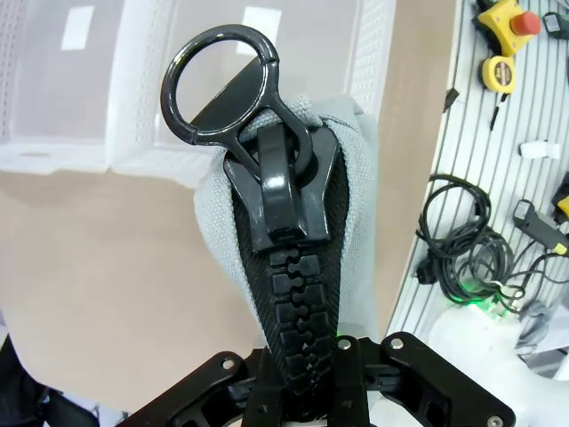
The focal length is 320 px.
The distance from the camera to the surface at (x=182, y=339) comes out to 387 mm.
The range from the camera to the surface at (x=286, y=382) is 87 mm.
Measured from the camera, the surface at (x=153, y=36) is 250 mm away.
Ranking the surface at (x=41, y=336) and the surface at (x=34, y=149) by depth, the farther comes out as the surface at (x=41, y=336).
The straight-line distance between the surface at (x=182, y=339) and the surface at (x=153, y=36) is 355 mm.
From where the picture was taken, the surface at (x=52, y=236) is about 333 mm away.
